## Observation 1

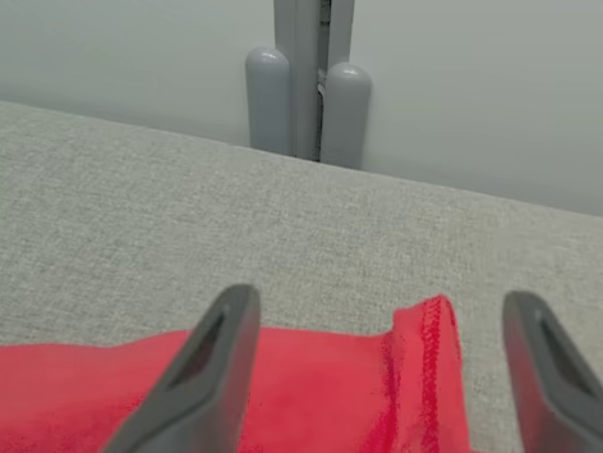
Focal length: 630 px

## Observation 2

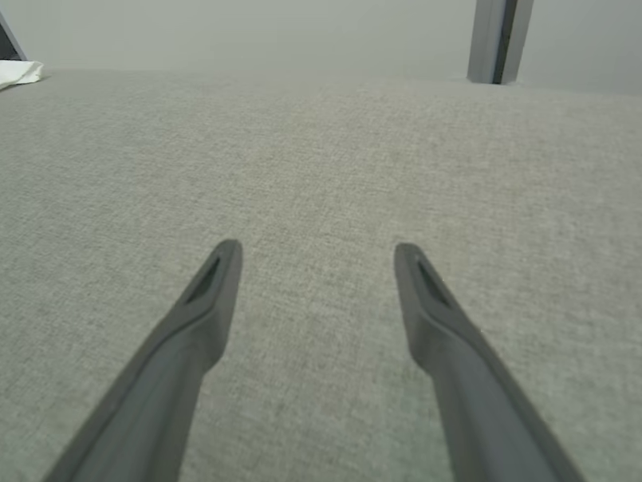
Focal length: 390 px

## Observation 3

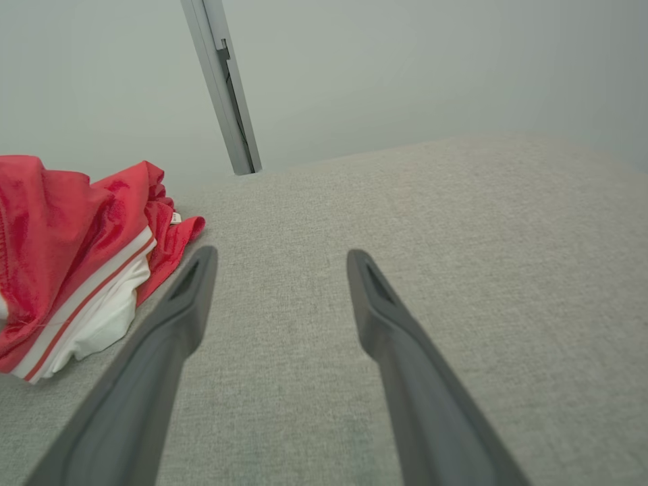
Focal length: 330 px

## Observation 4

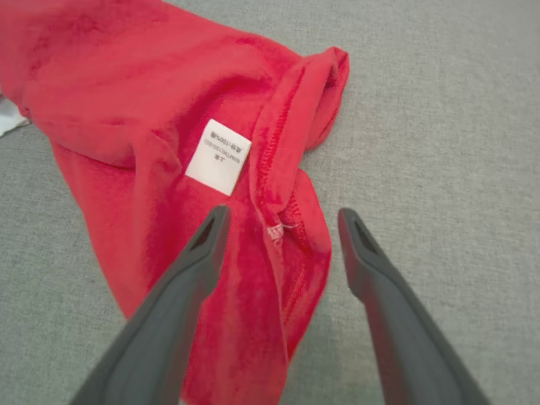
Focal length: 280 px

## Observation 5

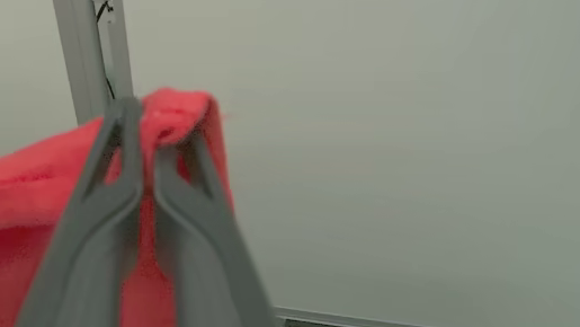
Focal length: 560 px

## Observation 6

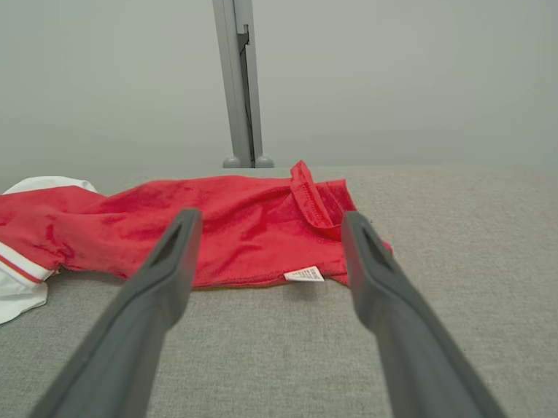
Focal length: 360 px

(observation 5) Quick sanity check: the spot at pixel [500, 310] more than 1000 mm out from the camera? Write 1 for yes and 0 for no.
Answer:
0
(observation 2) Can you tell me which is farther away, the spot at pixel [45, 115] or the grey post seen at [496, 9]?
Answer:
The grey post seen at [496, 9]
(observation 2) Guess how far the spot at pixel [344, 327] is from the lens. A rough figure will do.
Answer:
125 mm
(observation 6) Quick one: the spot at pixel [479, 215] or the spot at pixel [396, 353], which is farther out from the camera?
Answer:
The spot at pixel [479, 215]
